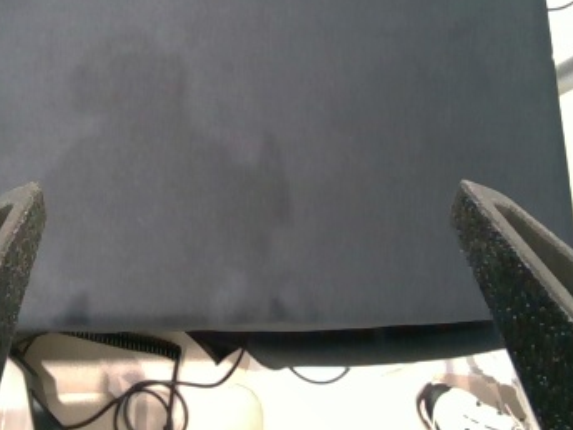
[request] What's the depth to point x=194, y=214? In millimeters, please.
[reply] The camera is 288 millimeters from point x=194, y=214.
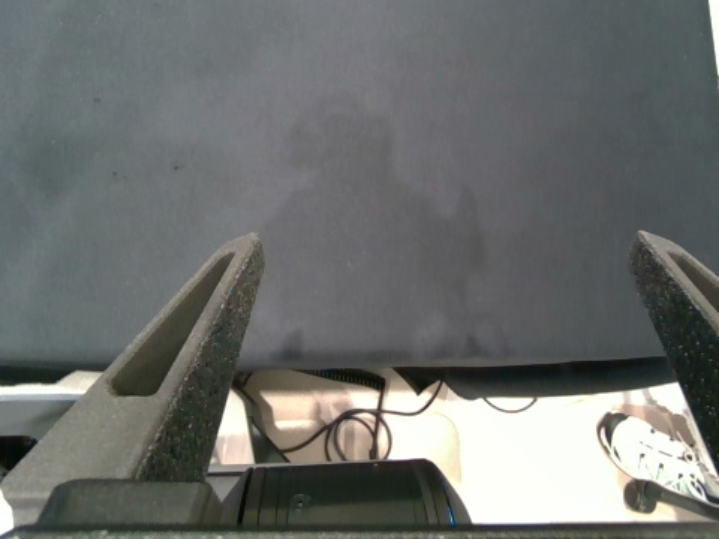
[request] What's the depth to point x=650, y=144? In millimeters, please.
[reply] The camera is 319 millimeters from point x=650, y=144.
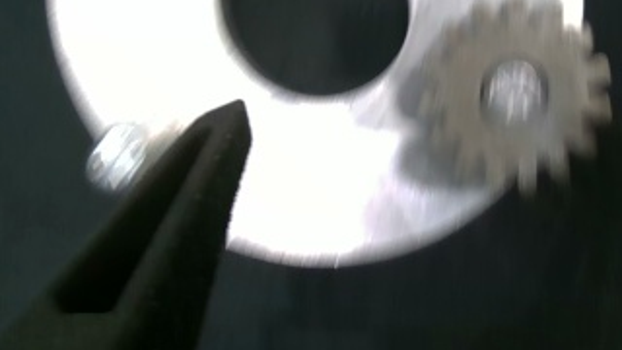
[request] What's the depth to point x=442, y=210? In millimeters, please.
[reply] The camera is 175 millimeters from point x=442, y=210.
